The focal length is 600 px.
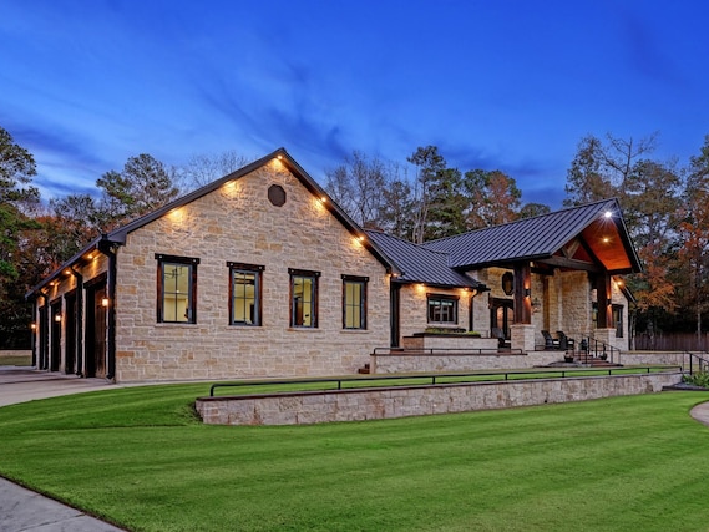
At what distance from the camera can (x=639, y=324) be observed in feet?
168

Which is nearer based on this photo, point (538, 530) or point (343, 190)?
point (538, 530)

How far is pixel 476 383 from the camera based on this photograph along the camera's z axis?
14.5m

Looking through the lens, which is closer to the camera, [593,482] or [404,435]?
[593,482]

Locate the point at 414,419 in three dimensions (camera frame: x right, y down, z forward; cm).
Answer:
(121, 311, 1225)

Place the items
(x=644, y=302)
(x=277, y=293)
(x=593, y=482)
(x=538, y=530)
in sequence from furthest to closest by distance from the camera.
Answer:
1. (x=644, y=302)
2. (x=277, y=293)
3. (x=593, y=482)
4. (x=538, y=530)

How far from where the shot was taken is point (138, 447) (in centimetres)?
787

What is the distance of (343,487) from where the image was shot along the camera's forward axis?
610 centimetres

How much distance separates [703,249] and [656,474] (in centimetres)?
4319

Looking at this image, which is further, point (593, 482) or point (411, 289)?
point (411, 289)

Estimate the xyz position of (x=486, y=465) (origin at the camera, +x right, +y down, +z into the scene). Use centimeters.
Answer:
(163, 246, 749)

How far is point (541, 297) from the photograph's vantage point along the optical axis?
3100cm

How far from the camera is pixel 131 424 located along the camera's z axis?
9719 mm

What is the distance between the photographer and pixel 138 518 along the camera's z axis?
485 cm

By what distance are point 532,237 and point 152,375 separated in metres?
18.3

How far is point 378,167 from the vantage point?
48.7 meters

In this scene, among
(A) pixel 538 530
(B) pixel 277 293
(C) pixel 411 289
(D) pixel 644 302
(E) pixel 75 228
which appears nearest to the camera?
(A) pixel 538 530

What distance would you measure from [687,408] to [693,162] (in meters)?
40.0

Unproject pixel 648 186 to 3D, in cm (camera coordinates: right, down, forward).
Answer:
(2370, -643, 4908)

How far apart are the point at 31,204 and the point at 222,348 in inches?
1665

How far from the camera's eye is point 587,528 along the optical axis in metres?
5.15

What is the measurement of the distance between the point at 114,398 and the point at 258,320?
718 cm

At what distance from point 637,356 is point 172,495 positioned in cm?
2790
